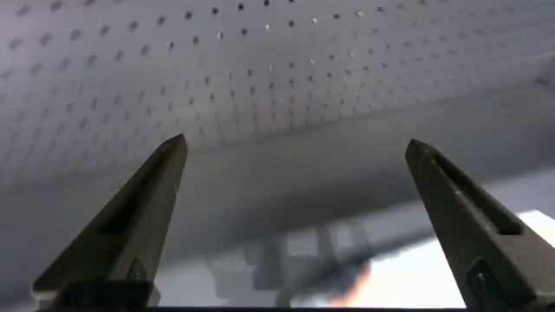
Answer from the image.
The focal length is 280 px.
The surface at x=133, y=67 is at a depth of 312 millimetres.
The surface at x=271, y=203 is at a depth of 354 millimetres.
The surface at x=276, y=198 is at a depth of 358 millimetres.
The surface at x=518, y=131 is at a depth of 400 millimetres.
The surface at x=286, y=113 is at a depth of 404 millimetres.
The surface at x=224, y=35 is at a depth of 310 millimetres.
